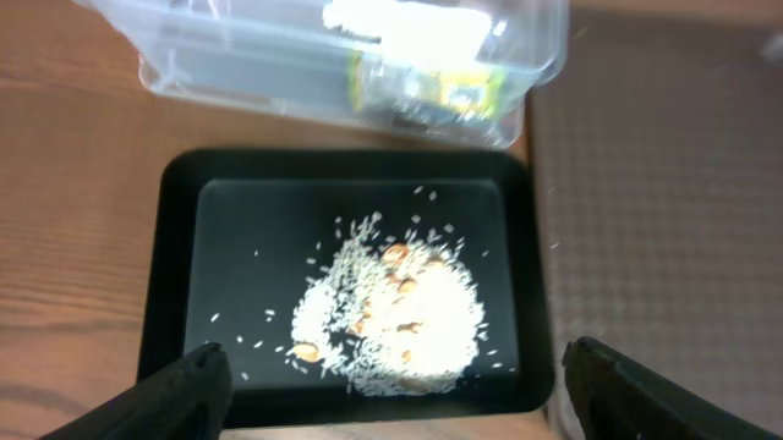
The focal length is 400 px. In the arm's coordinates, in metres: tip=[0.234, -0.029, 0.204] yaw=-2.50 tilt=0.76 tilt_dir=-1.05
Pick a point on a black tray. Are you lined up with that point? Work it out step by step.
Black tray: pixel (251, 201)
Going straight down, the gripper lands at: (359, 347)
Error right in the picture ≈ -0.090 m
Error up in the picture ≈ 0.111 m
Picture right, in the arm's axes = (cos(yaw), sin(yaw)) = (cos(-2.50), sin(-2.50)) = (-0.801, -0.598)
Picture up, in the arm's axes = (-sin(yaw), cos(yaw)) = (0.598, -0.801)
Move = error right · picture right + error up · picture up = -0.090 · (-0.801, -0.598) + 0.111 · (0.598, -0.801) = (0.138, -0.035) m
Target = tip + move = (0.234, -0.029) + (0.138, -0.035) = (0.372, -0.064) m
Length of the move = √(0.138² + (-0.035)²) = 0.142 m
Lined up (within 0.02 m)? 0.142 ≥ 0.02, so no
